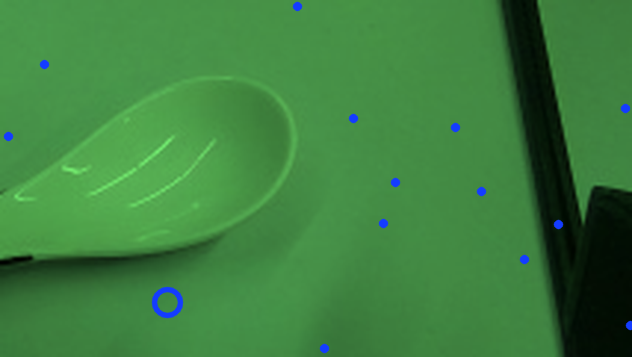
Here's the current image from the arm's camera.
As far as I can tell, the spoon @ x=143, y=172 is 5.8in from the camera.
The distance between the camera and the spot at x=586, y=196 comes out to 8.0in.
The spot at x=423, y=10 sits 9.5in from the camera.
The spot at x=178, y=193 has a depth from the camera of 5.9in.
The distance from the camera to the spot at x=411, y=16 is 9.3in.
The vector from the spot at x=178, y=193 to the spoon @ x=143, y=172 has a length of 0.4in.
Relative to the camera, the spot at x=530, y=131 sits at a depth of 8.4in.
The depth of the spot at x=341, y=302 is 6.1in.
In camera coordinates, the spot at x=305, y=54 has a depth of 8.2in.
